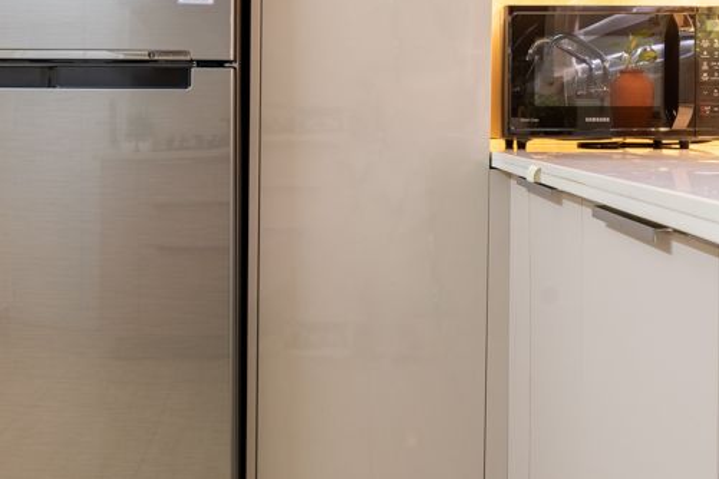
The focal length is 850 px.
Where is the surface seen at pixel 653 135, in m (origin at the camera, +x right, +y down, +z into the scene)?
(0.67, -0.24, 1.88)

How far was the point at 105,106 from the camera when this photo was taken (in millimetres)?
1654

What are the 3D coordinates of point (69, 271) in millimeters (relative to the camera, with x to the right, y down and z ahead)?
(-572, 60, 1707)

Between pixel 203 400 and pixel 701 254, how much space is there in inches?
45.3

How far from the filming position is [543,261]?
1.49 meters

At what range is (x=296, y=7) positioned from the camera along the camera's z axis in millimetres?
1743

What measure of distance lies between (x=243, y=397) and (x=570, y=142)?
1.11 meters

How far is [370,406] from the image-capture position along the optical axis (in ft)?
6.04

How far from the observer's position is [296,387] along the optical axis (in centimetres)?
184

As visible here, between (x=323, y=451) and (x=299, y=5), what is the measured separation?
37.2 inches

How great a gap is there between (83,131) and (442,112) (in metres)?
0.73

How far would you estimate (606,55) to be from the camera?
6.07 ft

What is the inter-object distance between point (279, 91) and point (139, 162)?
1.06ft

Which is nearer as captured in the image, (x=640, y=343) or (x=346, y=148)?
(x=640, y=343)

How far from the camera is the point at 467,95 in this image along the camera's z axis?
1.77 metres

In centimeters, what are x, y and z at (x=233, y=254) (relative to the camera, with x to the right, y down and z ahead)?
(-25, 3, 171)

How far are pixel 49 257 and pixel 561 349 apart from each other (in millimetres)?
1003

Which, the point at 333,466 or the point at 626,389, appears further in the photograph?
the point at 333,466

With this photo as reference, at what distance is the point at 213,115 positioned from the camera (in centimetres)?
165

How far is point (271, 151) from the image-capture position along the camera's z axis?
5.84 feet

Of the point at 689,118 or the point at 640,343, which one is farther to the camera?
the point at 689,118
